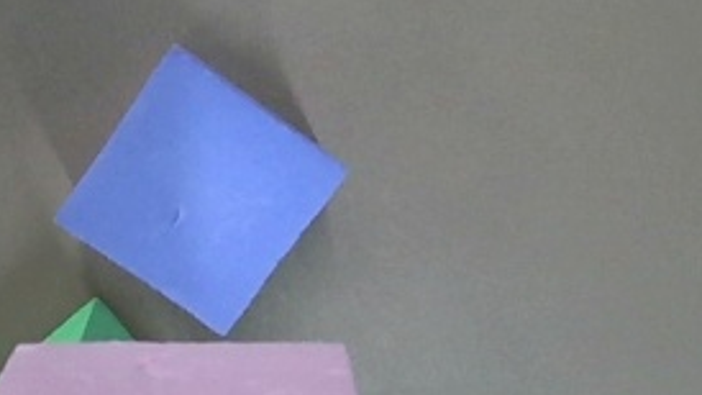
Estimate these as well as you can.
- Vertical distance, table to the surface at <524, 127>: 0 millimeters.
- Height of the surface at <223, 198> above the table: 60 millimeters.
